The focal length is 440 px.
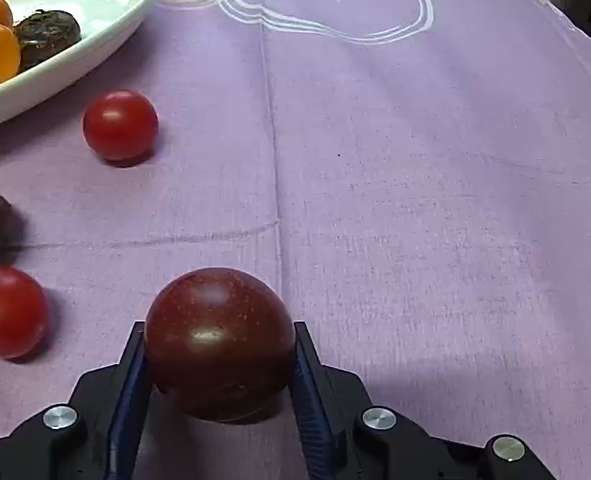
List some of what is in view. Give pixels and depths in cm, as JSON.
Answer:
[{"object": "dark red plum", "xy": [219, 340], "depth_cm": 9.5}]

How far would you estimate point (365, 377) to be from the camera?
12.5 cm

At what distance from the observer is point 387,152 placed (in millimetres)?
178

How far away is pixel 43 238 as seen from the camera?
0.14m

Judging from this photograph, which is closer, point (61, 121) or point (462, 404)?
point (462, 404)

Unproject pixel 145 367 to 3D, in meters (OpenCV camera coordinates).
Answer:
(-0.035, 0.031, 0.098)

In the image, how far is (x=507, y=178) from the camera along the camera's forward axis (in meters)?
0.17

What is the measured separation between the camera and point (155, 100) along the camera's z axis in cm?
19.3

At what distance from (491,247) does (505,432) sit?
0.07 m

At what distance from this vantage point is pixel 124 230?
0.15 metres

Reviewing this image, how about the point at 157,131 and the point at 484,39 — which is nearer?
the point at 157,131

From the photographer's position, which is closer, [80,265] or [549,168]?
[80,265]

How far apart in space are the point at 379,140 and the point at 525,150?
2.98 inches

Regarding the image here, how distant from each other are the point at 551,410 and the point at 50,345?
0.16 m

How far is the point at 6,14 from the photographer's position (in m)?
0.19

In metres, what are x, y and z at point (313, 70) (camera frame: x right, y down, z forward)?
(0.011, -0.083, 0.207)

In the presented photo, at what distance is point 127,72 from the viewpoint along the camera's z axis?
205mm

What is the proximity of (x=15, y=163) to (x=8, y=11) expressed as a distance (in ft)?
0.38
